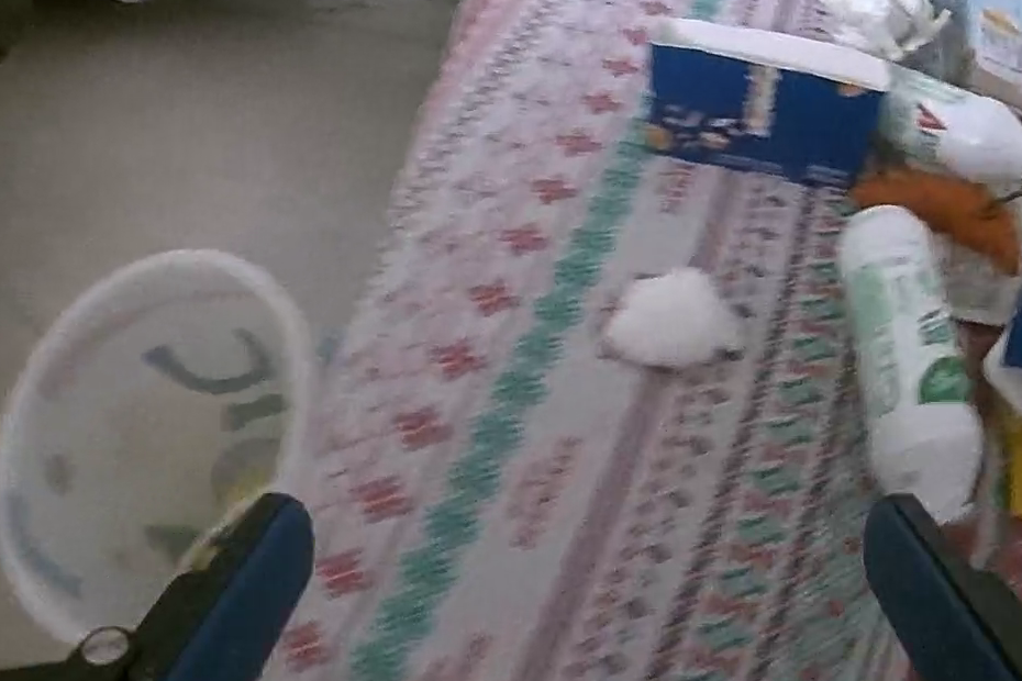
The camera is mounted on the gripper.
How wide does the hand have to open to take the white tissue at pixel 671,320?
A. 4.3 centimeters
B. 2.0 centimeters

A

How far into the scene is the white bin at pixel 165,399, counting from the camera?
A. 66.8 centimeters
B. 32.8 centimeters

B

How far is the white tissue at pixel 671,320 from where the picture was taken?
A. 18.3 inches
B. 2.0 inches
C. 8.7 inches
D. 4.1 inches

C

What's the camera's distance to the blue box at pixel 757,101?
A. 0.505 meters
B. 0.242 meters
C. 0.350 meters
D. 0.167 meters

B

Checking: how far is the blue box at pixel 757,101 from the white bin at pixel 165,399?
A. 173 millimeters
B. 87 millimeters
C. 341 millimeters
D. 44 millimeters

C

